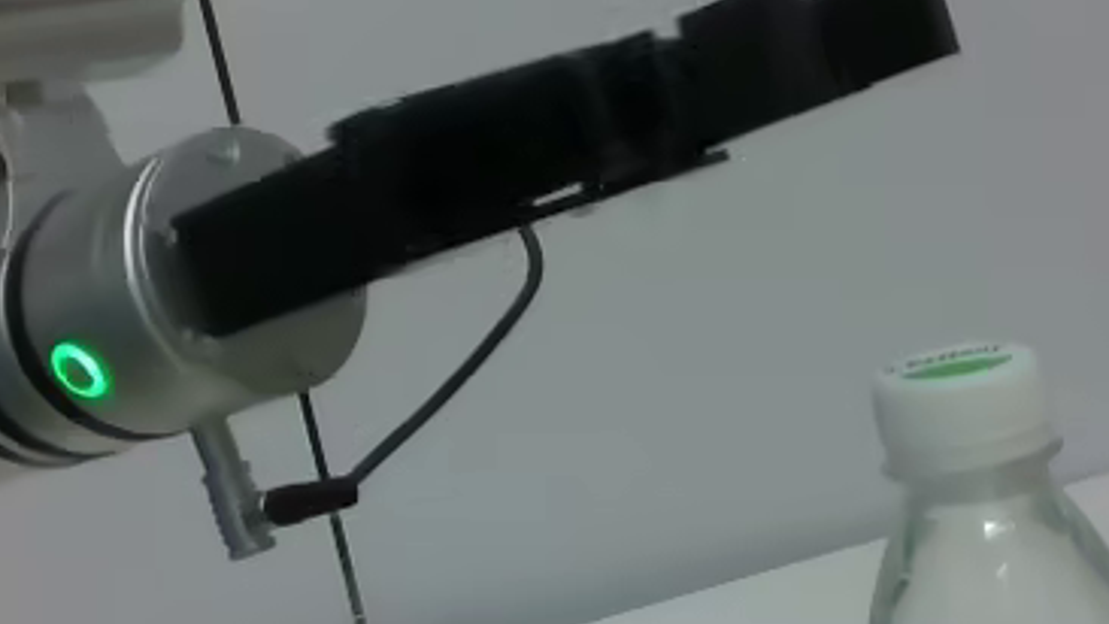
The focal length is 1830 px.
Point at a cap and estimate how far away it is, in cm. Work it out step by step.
Pixel: (959, 410)
Opposite edges: (880, 425), (1043, 392)
Size in pixels = √((1043 − 880)² + (425 − 392)²) = 166 px
Physical size ≈ 3.0 cm
Depth = focal length × physical size ÷ size in pixels = 1830 × 3.0 ÷ 166 = 33.1 cm
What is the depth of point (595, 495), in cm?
78.1
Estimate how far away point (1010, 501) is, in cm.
33.8
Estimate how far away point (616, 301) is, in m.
0.769
